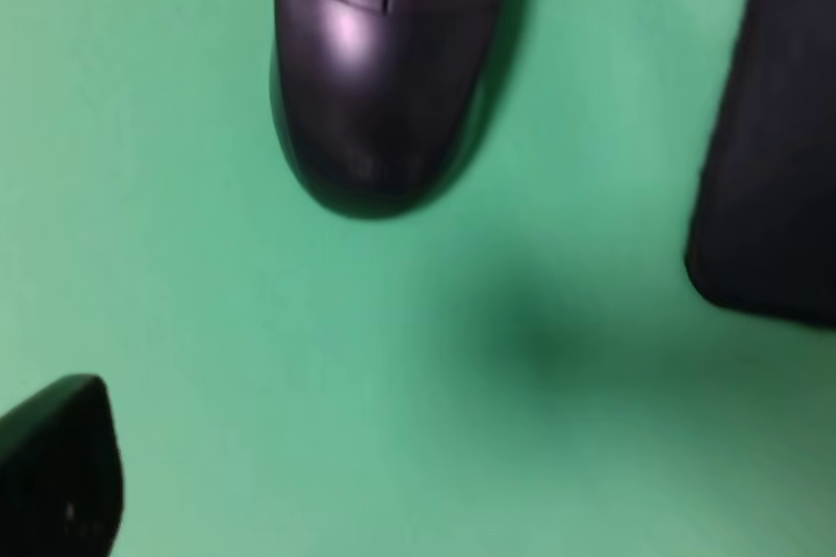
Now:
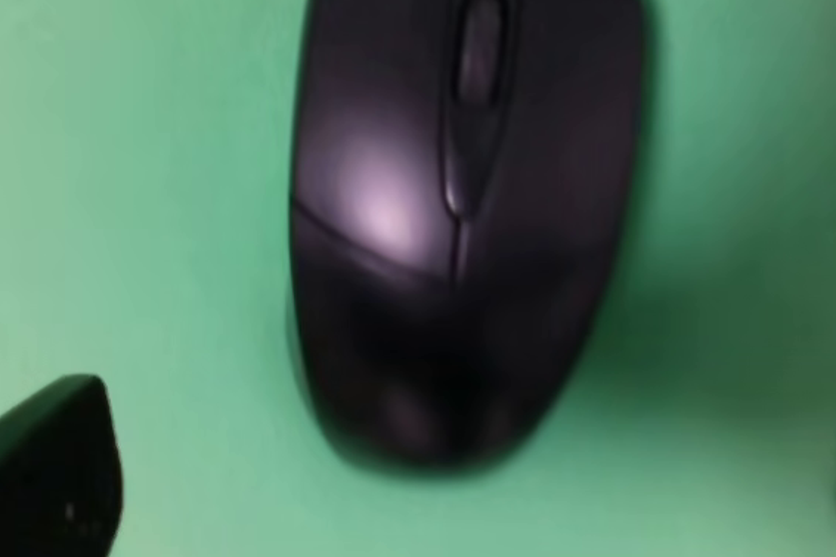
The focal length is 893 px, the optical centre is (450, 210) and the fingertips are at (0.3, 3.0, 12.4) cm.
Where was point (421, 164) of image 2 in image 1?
out of view
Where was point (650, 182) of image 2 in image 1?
[532, 2]
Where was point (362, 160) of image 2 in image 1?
out of view
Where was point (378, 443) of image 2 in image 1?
[335, 158]
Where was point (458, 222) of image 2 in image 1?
out of view
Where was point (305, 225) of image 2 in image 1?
out of view
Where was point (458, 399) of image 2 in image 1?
[390, 113]
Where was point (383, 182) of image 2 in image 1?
out of view
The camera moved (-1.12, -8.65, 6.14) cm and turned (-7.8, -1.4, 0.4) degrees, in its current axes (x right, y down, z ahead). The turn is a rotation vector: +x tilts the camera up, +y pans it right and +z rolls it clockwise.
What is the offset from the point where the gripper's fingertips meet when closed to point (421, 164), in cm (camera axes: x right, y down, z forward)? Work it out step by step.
Same point in image 1: out of view, so can't triangulate
Estimated depth ≈ 14.2 cm
Right of the camera = (x - centre x) · depth / focal length = (421 - 450) · 14.2 / 893 = -0.5 cm
Down from the camera = (y - centre y) · depth / focal length = (164 - 210) · 14.2 / 893 = -0.7 cm
Offset = (right, down, depth) - fingertips = (-0.5, -0.7, 14.2) - (0.3, 3.0, 12.4) = (-0.8, -3.7, 1.8) cm
Between the fingers? no
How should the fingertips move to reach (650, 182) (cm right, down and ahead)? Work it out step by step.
Same point in image 1: (532, 2)
Lens distortion: small
Corrected for the turn = (532, 2) rotated by (7.8, 1.4, -0.4) degrees = (556, -133)
Disparity in y = -133 - 182 = -315 px
Pixels from centre = -133 - 210 = -343 px
Depth = (focal length · move down - pixels from centre · move ahead) / disparity = (893 · (-8.65) - (-343) · 6.14) / (-315) = (-7724.45 - (-2106.02)) / (-315) = -5618.43 / (-315) = 17.8 cm
Right of the camera = (x - centre x) · depth / focal length = (650 - 450) · 17.8 / 893 = 4.0 cm
Down from the camera = (y - centre y) · depth / focal length = (182 - 210) · 17.8 / 893 = -0.6 cm
Offset = (right, down, depth) - fingertips = (4.0, -0.6, 17.8) - (0.3, 3.0, 12.4) = (3.7, -3.6, 5.4) cm
Between the fingers? no
